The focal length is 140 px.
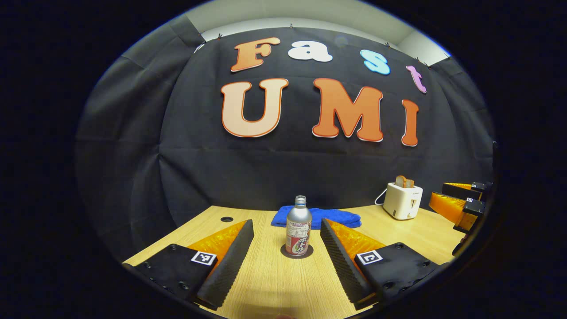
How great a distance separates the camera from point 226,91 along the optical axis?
1.829 feet

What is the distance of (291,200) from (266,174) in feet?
0.580

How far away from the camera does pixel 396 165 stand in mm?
593

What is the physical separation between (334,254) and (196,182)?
0.704m

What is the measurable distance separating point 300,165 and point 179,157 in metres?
0.600

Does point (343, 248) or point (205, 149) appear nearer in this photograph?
point (343, 248)

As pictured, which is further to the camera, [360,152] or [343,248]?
[360,152]

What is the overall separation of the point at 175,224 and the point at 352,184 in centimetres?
101.1

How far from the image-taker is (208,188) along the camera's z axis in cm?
61.3

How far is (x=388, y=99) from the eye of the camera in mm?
564

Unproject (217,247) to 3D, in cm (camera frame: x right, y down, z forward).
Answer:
(-5.1, 7.4, 8.1)

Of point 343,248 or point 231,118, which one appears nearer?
point 343,248

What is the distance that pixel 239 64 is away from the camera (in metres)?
0.546

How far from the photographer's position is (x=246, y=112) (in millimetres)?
570

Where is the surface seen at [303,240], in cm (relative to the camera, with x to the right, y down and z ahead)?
(4.6, 21.2, 28.6)

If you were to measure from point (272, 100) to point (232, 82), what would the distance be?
24.5 cm

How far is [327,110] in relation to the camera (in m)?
0.563

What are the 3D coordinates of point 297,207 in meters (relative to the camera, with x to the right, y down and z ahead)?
(0.031, 0.116, 0.301)

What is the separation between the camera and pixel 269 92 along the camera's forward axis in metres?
0.551

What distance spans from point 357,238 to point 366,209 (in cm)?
62.8

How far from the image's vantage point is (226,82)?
561 millimetres
